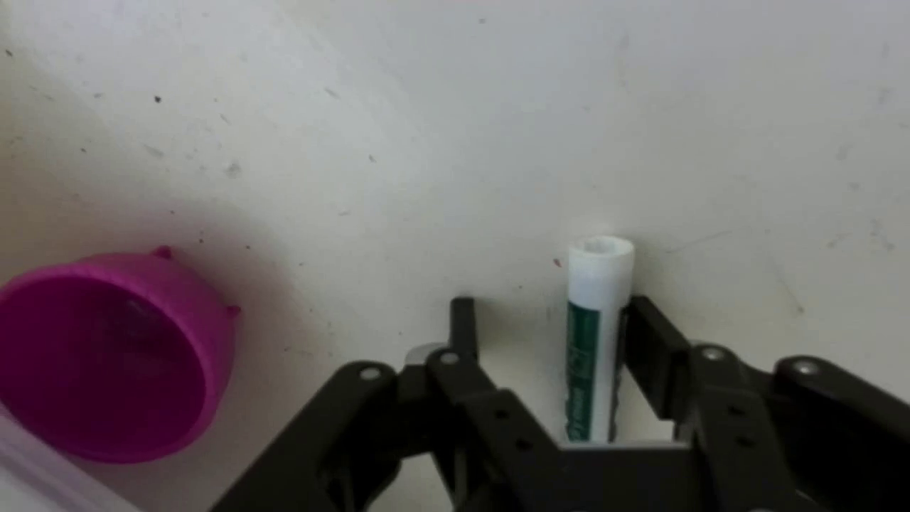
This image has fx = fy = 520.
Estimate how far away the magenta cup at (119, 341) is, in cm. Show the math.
True size: about 5.8 cm
Opposite edges: (119, 254), (119, 462)
Size in pixels = 462 - 254 = 208 px
Depth = focal length * true size / size in pixels = 520 * 5.8 / 208 = 14.5 cm
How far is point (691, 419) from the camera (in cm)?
10.9
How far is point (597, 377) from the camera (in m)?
0.16
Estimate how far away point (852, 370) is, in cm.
17.6
